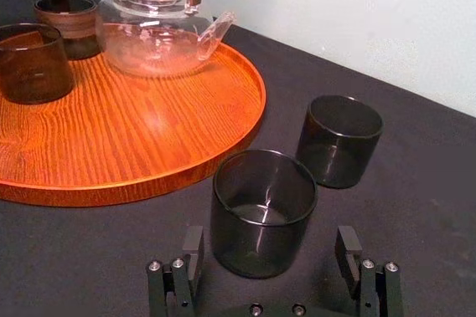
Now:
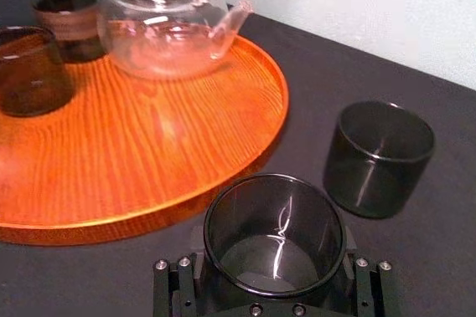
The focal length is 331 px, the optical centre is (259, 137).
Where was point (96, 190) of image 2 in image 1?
[104, 164]
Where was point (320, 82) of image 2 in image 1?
[291, 84]
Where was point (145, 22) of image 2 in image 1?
[141, 25]
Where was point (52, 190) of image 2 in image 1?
[64, 163]
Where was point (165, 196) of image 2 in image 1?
[165, 167]
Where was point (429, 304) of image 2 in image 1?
[378, 246]
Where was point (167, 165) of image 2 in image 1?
[164, 145]
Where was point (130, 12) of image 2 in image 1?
[127, 15]
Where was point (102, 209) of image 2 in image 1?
[112, 176]
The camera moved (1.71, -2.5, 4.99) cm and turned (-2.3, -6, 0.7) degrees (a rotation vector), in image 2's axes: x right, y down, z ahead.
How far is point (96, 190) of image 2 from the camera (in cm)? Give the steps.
Same point in image 1: (104, 164)
Lens distortion: small
With the camera's turn undone = (104, 164) rotated by (2.3, 6, -0.7) degrees = (145, 151)
Shift in x = 145 - 96 = 49 px
Pixels from centre = 145 - 259 = -114 px
Depth = (focal length · move right - pixels from centre · move ahead) / shift = (331 · 1.71 - (-114) · 4.99) / 49 = (566.01 - (-568.86)) / 49 = 1134.87 / 49 = 23.2 cm
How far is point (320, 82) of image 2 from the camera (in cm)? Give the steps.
Same point in image 1: (291, 84)
Lens distortion: small
With the camera's turn undone = (291, 84) rotated by (2.3, 6, -0.7) degrees = (326, 69)
Shift in y = 69 - 82 = -13 px
Pixels from centre = 69 - 137 = -68 px
Depth = (focal length · move down - pixels from centre · move ahead) / shift = (331 · (-2.5) - (-68) · 4.99) / (-13) = (-827.5 - (-339.32)) / (-13) = -488.18 / (-13) = 37.6 cm
